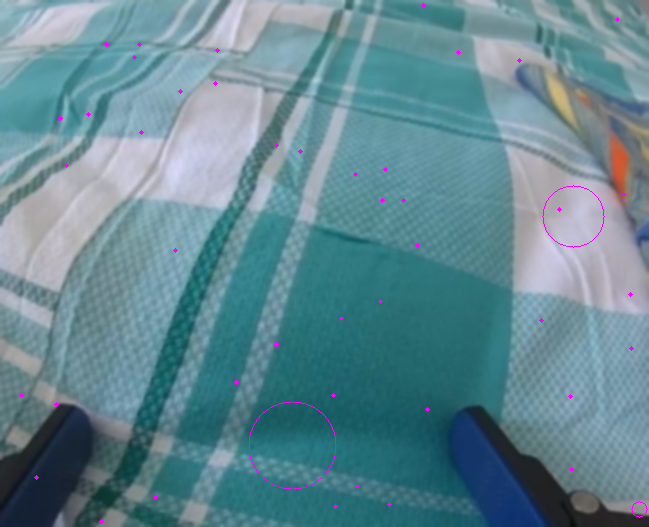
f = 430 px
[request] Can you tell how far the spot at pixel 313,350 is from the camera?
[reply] 0.097 meters
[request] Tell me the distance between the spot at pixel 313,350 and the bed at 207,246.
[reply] 0.042 meters
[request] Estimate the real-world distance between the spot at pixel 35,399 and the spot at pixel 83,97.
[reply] 0.147 meters
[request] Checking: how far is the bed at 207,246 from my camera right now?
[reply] 0.114 meters
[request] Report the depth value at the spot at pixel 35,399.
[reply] 0.077 meters
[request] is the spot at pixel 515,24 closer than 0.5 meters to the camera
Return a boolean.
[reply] True
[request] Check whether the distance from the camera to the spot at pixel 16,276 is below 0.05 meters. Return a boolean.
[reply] False
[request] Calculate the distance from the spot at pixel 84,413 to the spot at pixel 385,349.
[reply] 0.071 meters
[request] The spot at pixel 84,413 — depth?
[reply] 0.077 meters
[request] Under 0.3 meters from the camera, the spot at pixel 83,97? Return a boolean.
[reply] True
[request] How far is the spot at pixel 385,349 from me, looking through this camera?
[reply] 0.101 meters
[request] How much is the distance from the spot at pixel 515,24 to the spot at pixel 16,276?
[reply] 0.416 meters
